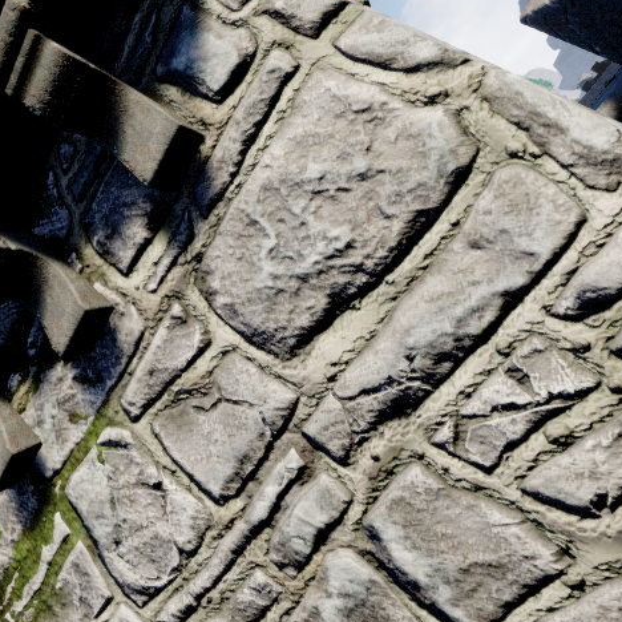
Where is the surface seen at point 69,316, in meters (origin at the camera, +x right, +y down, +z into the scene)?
(-1.21, 0.03, 2.02)

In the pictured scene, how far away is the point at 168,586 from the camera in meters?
2.26

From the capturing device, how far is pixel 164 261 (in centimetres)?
201

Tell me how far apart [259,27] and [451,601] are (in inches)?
96.1

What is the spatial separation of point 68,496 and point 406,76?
275cm

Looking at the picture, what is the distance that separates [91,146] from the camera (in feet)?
6.75

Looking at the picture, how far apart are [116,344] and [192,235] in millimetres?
740

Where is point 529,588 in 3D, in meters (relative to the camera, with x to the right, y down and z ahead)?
(0.76, 0.97, 1.73)

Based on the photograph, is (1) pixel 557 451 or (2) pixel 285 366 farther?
(2) pixel 285 366

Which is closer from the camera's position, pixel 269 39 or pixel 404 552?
pixel 269 39

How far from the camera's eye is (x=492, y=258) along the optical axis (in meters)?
1.59

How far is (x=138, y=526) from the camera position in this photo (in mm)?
2273

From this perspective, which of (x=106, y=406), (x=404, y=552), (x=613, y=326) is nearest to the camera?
(x=613, y=326)

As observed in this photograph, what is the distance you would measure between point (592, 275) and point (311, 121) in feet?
3.77

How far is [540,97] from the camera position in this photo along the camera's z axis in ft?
5.12

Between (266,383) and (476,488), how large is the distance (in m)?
0.89

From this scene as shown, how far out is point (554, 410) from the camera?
5.28 ft

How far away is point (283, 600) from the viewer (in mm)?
2054

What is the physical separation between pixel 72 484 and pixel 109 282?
1193 millimetres

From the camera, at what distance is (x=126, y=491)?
7.44 ft

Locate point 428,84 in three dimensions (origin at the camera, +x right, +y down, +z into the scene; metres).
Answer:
(0.45, -0.88, 1.60)

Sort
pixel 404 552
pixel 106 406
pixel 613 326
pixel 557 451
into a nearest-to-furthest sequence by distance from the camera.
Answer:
pixel 613 326
pixel 557 451
pixel 404 552
pixel 106 406

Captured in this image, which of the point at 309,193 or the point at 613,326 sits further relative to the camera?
the point at 309,193
